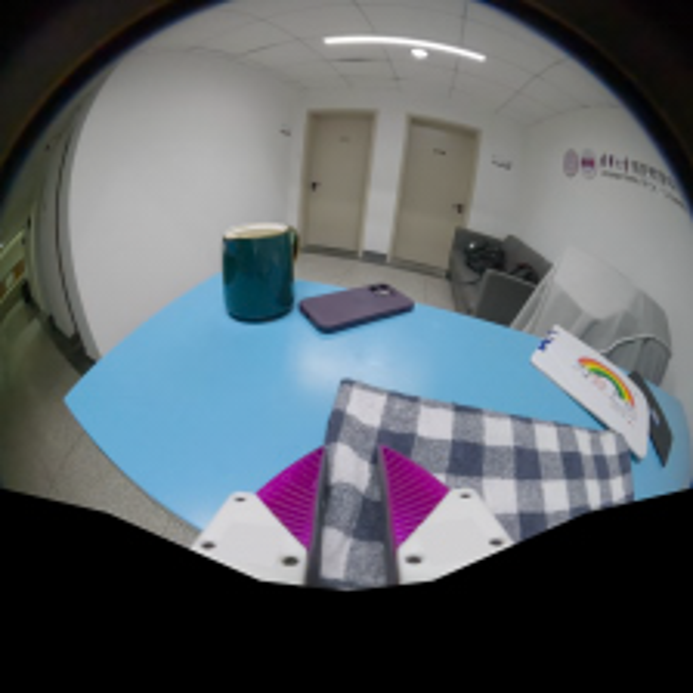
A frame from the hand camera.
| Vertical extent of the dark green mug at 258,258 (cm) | 11.4 |
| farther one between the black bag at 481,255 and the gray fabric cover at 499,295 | black bag |
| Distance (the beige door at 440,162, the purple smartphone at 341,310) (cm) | 343.5 |
